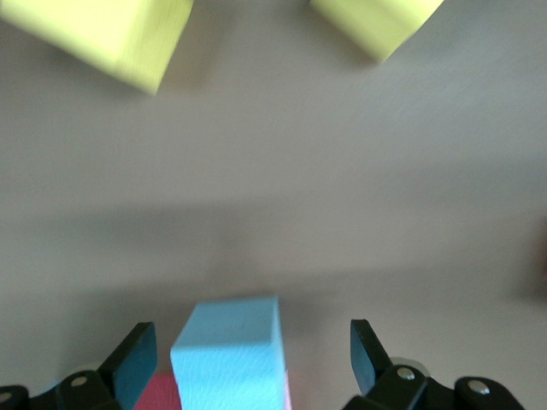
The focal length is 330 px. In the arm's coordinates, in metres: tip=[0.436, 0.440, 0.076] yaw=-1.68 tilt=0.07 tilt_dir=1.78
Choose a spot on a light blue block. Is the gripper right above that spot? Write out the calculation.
Light blue block: at (226, 352)
Going straight down, the gripper lands at: (266, 274)
Error right in the picture: about -0.017 m
Error up in the picture: about -0.024 m
Picture right, in the arm's axes = (cos(yaw), sin(yaw)) = (cos(-1.68), sin(-1.68)) = (-0.109, -0.994)
Picture up, in the arm's axes = (-sin(yaw), cos(yaw)) = (0.994, -0.109)
Move = error right * picture right + error up * picture up = -0.017 * (-0.109, -0.994) + (-0.024) * (0.994, -0.109) = (-0.022, 0.020) m
New position = tip + move = (0.436, 0.440) + (-0.022, 0.020) = (0.414, 0.460) m
Distance to move = sqrt((-0.022)^2 + 0.020^2) = 0.030 m
Lined up (within 0.02 m)? 0.030 >= 0.02, so no
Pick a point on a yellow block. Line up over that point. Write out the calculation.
Yellow block: at (126, 38)
Going straight down, the gripper lands at: (266, 274)
Error right in the picture: about -0.063 m
Error up in the picture: about 0.143 m
Picture right, in the arm's axes = (cos(yaw), sin(yaw)) = (cos(-1.68), sin(-1.68)) = (-0.109, -0.994)
Picture up, in the arm's axes = (-sin(yaw), cos(yaw)) = (0.994, -0.109)
Move = error right * picture right + error up * picture up = -0.063 * (-0.109, -0.994) + 0.143 * (0.994, -0.109) = (0.149, 0.047) m
New position = tip + move = (0.436, 0.440) + (0.149, 0.047) = (0.585, 0.487) m
Distance to move = sqrt(0.149^2 + 0.047^2) = 0.156 m
Lined up before the move (within 0.02 m)? 0.156 >= 0.02, so no
